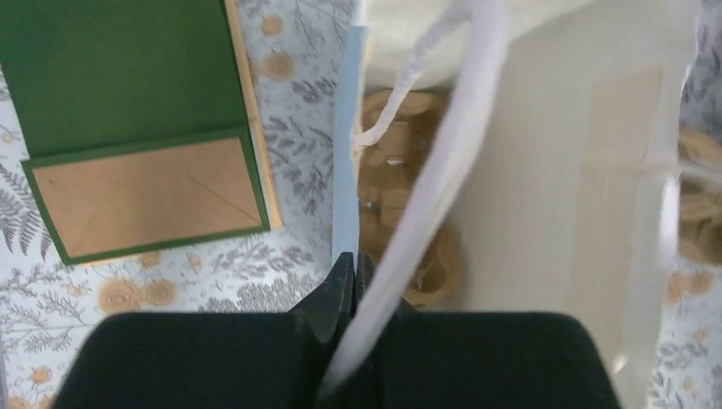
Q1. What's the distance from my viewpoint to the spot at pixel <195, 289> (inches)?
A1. That's 15.1 inches.

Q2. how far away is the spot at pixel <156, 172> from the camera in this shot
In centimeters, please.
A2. About 34.8 centimeters.

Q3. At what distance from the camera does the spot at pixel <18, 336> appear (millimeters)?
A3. Approximately 377 millimeters.

